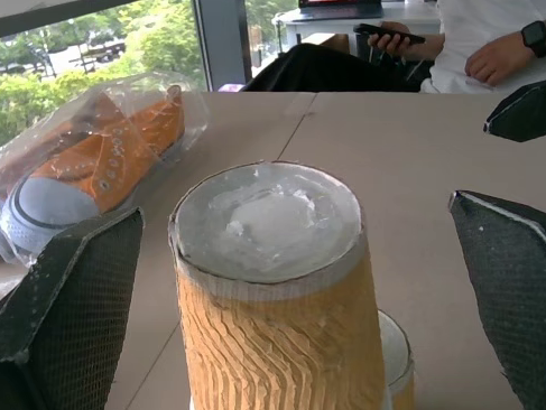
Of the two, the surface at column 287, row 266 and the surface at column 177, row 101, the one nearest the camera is the surface at column 287, row 266.
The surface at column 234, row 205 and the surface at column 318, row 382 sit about five centimetres from each other.
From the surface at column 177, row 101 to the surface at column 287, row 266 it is forty-four centimetres.
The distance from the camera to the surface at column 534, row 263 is seven centimetres.
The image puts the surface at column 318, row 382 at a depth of twelve centimetres.
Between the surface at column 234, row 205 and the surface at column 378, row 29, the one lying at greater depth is the surface at column 378, row 29.
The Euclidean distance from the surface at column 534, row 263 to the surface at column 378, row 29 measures one hundred five centimetres.
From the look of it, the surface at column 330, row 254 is ten centimetres from the camera.
